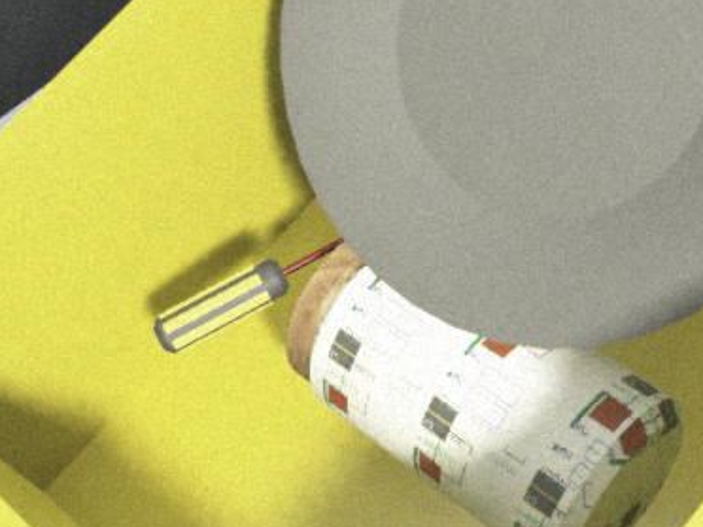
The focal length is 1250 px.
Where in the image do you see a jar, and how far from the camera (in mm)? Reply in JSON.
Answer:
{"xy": [488, 416], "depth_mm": 463}

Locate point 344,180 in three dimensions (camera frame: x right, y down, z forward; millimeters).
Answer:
(-3, -33, 501)

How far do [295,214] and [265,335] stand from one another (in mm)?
66

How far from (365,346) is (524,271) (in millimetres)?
70

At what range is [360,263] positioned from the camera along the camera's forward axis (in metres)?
0.51

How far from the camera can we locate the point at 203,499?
56.2 cm

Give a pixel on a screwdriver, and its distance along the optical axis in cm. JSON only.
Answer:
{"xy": [227, 303], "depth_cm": 52.1}

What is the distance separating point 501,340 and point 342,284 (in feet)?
0.24

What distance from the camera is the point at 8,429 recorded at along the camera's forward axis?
1.783ft

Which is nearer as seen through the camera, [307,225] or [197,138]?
[197,138]

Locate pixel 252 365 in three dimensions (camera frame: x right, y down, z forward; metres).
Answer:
(-0.047, 0.048, 0.592)

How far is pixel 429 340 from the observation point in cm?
48.2

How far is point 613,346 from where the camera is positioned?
551 millimetres

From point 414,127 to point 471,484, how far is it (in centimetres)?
14.0

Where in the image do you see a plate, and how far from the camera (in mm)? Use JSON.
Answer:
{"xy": [569, 85], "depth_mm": 456}

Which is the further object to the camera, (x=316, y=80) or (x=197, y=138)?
(x=197, y=138)

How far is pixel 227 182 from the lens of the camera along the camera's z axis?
0.57m

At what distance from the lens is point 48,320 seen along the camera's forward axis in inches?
20.78

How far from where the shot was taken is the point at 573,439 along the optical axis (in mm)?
447

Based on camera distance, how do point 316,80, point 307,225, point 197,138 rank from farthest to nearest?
1. point 307,225
2. point 197,138
3. point 316,80
